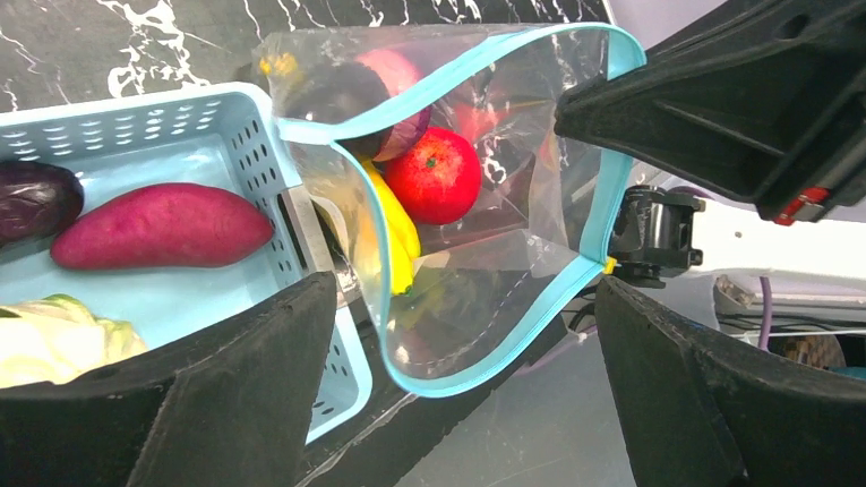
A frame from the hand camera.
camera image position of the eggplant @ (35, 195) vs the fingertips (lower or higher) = higher
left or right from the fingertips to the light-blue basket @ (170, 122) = left
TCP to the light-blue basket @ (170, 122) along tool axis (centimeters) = 15.2
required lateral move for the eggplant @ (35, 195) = left
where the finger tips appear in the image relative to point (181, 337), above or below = above
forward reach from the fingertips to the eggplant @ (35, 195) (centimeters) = 9.2
